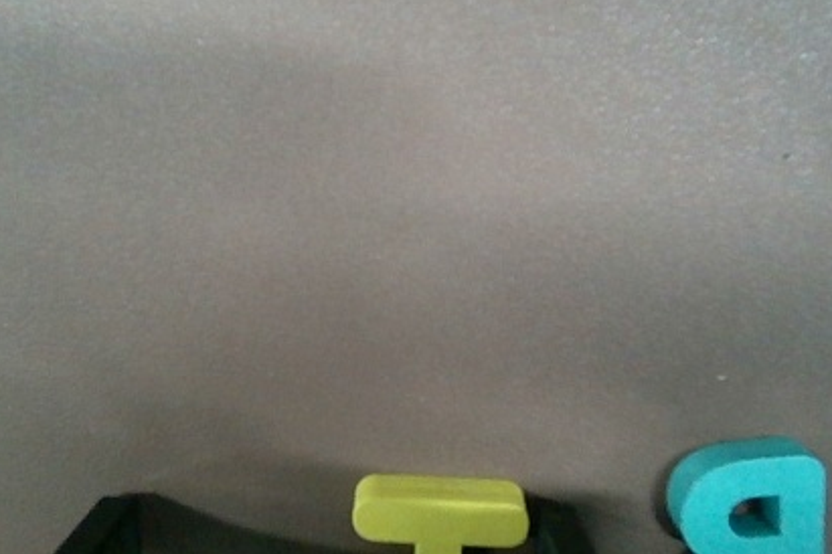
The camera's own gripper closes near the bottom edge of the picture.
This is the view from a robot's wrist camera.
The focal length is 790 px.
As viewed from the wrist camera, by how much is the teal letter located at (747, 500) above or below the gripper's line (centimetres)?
1.9 cm up

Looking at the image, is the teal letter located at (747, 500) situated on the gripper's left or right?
right

